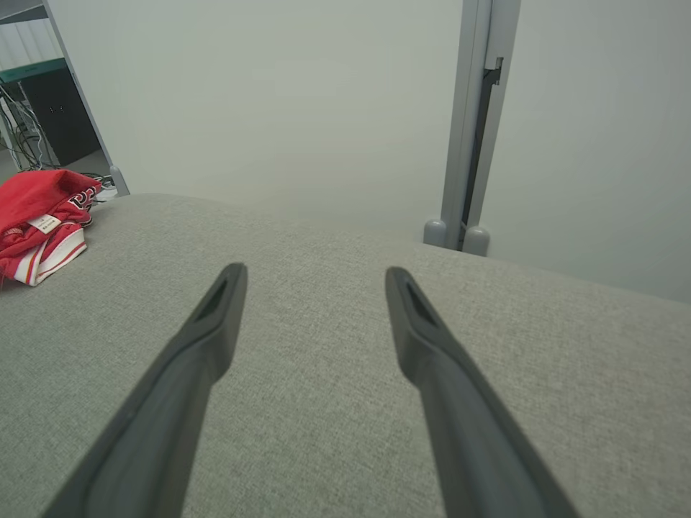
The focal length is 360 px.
Report the depth value at the grey metal post at <468, 122>. Tell me briefly. -> 0.531 m, roughly.
What's the depth to the point at <49, 45>? Tell me briefly. -> 2.094 m or so.
Is the point at <222, 148> more in the foreground than the point at <346, 371>? Write 1 for yes and 0 for no. -> 0
Length of the straight line joining the point at <264, 233> and the grey metal post at <468, 122>? Tell me briefly. -> 0.350 m
How far back from the lens is the point at <157, 252>? Tell me briefly. -> Depth: 0.368 m.
camera-to-point at <575, 185> minus camera-to-point at <264, 233>? Tell me briefly. -> Something like 0.106 m.
How far off is the point at <227, 96> from whoever took this picture? Tell me briefly. -> About 0.694 m from the camera.
